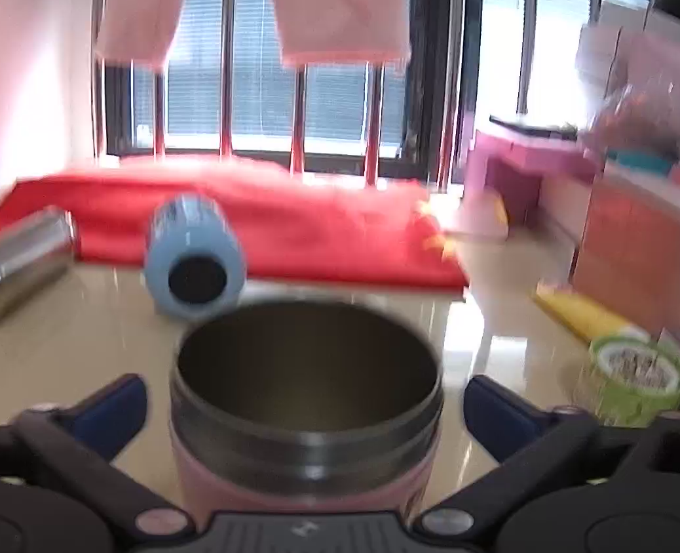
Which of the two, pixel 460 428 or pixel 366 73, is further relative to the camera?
pixel 366 73

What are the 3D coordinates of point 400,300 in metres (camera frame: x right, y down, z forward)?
(0.056, 0.023, 0.450)

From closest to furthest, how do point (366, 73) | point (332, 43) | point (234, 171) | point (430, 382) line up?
point (430, 382) → point (332, 43) → point (234, 171) → point (366, 73)

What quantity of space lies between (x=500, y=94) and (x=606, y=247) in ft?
1.716

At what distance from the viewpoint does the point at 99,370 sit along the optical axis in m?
0.307

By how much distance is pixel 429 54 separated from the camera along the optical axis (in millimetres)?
821

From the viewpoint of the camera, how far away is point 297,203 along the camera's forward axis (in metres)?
0.630

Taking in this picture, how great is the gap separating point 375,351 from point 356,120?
2.579 ft

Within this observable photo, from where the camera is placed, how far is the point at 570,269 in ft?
1.749

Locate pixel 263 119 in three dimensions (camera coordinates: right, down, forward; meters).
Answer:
(-0.140, -0.289, 0.860)

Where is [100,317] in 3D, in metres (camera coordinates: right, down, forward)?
(-0.202, 0.036, 0.377)

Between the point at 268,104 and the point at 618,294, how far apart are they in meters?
0.676

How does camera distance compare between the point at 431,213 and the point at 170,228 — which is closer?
the point at 170,228

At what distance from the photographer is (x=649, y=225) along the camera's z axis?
356mm

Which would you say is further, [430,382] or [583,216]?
[583,216]

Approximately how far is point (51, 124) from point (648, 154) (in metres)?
1.038

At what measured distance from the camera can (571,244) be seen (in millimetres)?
559

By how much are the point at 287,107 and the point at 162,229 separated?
552 mm

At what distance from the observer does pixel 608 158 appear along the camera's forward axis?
43.8 centimetres

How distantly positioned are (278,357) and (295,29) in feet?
2.156

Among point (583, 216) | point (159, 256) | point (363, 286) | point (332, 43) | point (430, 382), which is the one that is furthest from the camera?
point (332, 43)

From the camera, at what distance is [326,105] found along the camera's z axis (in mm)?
857

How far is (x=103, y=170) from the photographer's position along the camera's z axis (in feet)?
2.245
